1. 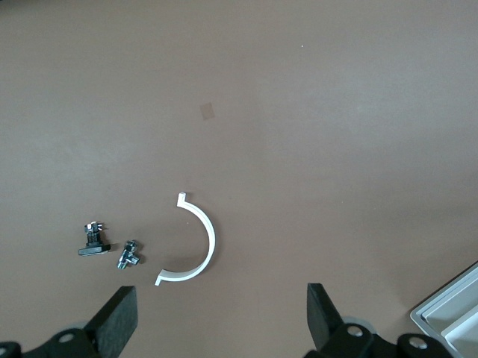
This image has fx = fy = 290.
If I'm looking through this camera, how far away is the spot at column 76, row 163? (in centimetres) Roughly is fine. Approximately 58cm.
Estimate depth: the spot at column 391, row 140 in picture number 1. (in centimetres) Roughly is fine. Approximately 54cm.
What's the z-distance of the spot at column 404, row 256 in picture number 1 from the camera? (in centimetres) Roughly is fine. Approximately 55cm.
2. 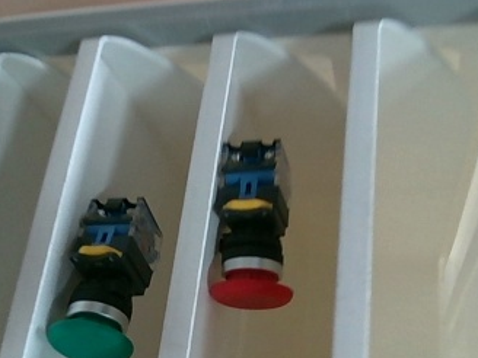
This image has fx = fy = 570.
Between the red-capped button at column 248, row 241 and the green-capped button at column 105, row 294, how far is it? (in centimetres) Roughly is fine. Approximately 7cm.
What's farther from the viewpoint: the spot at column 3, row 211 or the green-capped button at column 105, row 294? The spot at column 3, row 211.
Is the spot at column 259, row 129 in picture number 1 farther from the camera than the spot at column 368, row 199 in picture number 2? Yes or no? Yes.
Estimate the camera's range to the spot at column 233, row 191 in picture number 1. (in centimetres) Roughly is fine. Approximately 57cm.
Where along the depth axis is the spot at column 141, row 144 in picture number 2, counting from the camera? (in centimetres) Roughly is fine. Approximately 29cm.
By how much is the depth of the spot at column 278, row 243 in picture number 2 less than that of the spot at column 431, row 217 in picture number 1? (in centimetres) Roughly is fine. 30cm.
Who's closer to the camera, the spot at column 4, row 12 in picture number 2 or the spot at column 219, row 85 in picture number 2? The spot at column 219, row 85 in picture number 2.
